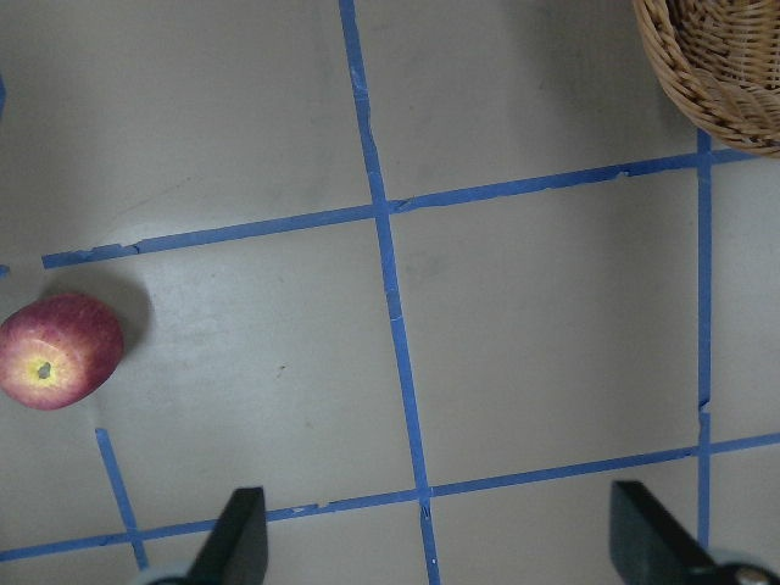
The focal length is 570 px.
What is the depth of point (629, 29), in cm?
38.2
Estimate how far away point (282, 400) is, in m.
0.445
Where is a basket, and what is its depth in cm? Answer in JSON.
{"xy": [713, 49], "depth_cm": 37.5}
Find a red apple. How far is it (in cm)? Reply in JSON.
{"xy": [61, 344], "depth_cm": 36.5}
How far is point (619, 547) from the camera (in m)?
0.139
